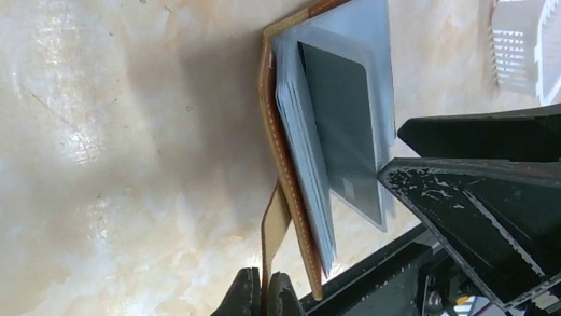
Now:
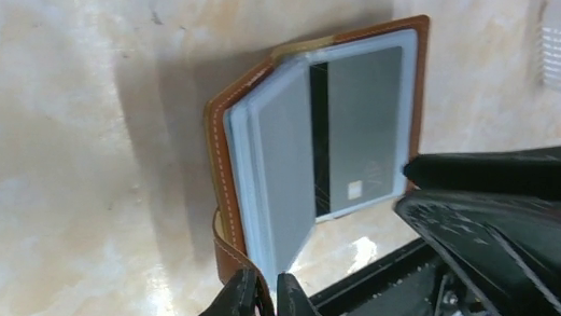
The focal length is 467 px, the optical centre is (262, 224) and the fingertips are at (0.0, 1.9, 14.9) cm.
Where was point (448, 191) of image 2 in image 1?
[426, 158]
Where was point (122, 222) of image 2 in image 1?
[112, 212]
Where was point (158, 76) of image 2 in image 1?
[144, 56]
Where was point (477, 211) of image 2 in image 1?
[452, 173]
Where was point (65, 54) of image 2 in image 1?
[49, 28]
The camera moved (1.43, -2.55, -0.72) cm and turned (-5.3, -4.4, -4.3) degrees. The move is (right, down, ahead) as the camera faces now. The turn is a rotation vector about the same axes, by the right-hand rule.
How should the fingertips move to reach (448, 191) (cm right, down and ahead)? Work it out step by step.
Match in image 1: (426, 158)
Lens distortion: small
Corrected for the turn = (426, 158) rotated by (5.3, 4.4, 4.3) degrees = (477, 125)
Parallax in y = 125 - 191 = -66 px
Pixels from centre = 125 - 224 = -99 px
Depth = (focal length * move down - pixels from centre * move ahead) / parallax = (467 * (-2.55) - (-99) * (-0.72)) / (-66) = (-1190.85 - 71.28) / (-66) = -1262.13 / (-66) = 19.1 cm
Right of the camera = (x - centre x) * depth / focal length = (448 - 262) * 19.1 / 467 = 7.6 cm
Down from the camera = (y - centre y) * depth / focal length = (191 - 224) * 19.1 / 467 = -1.3 cm
Offset = (right, down, depth) - fingertips = (7.6, -1.3, 19.1) - (0.0, 1.9, 14.9) = (7.6, -3.2, 4.2) cm
Between the fingers? no
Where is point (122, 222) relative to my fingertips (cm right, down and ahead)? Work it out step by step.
Match in image 1: (112, 212)
Lens distortion: small
Corrected for the turn = (112, 212) rotated by (5.3, 4.4, 4.3) degrees = (153, 160)
Parallax in y = 160 - 222 = -62 px
Pixels from centre = 160 - 224 = -64 px
Depth = (focal length * move down - pixels from centre * move ahead) / parallax = (467 * (-2.55) - (-64) * (-0.72)) / (-62) = (-1190.85 - 46.08) / (-62) = -1236.93 / (-62) = 20.0 cm
Right of the camera = (x - centre x) * depth / focal length = (122 - 262) * 20.0 / 467 = -6.0 cm
Down from the camera = (y - centre y) * depth / focal length = (222 - 224) * 20.0 / 467 = -0.1 cm
Offset = (right, down, depth) - fingertips = (-6.0, -0.1, 20.0) - (0.0, 1.9, 14.9) = (-6.0, -2.0, 5.1) cm
Between the fingers? no
